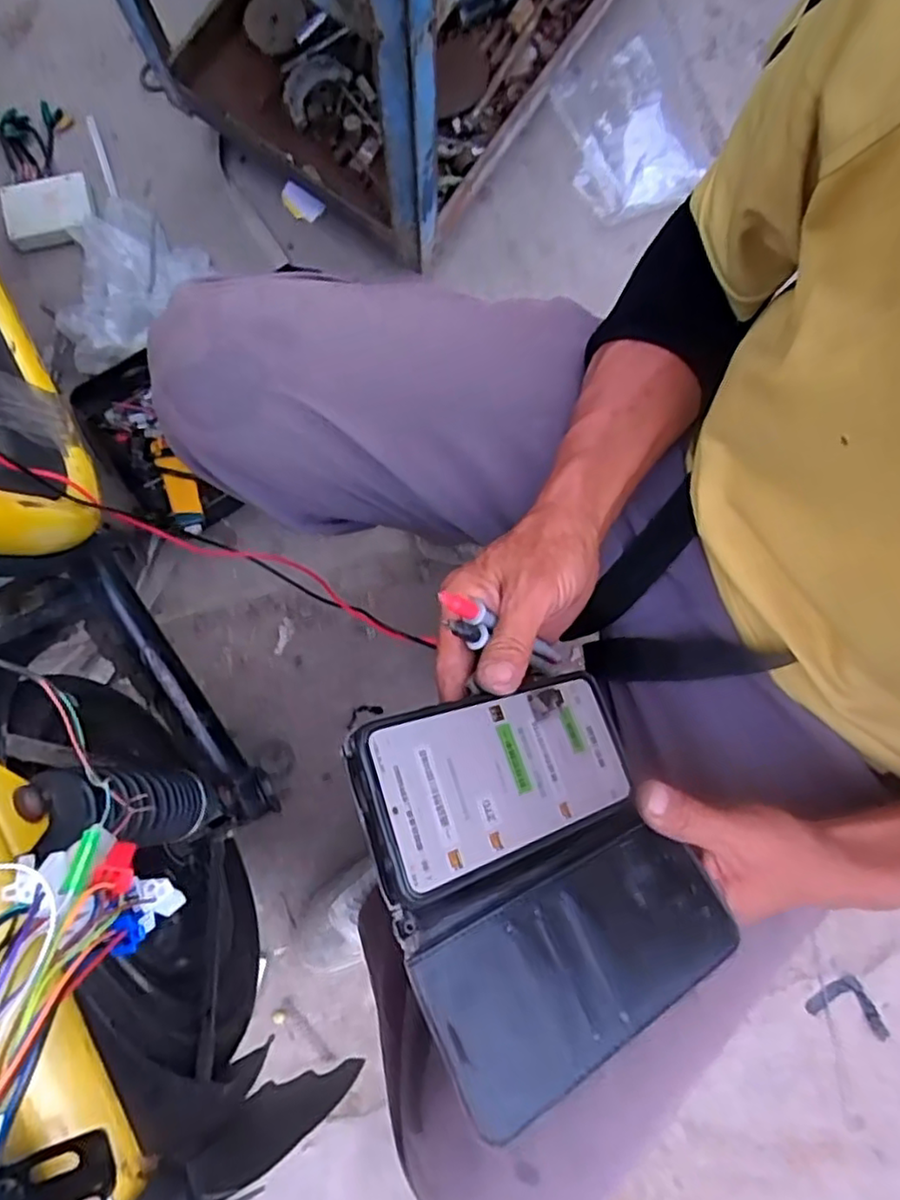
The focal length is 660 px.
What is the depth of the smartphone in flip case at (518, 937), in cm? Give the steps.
Edge pixels: (367, 722), (557, 1103)
Physical span ≈ 20.5 cm
Span in the image = sqrt((557 - 367)^2 + (1103 - 722)^2) = 426 px
Distance from the camera = focal length * physical span / span in the image = 660 * 20.5 / 426 = 31.8 cm
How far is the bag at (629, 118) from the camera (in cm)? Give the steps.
Edge pixels: (612, 52), (677, 207)
Physical span ≈ 24.1 cm
Span in the image = sqrt((677 - 612)^2 + (207 - 52)^2) = 168 px
Distance from the camera = focal length * physical span / span in the image = 660 * 24.1 / 168 = 94.7 cm
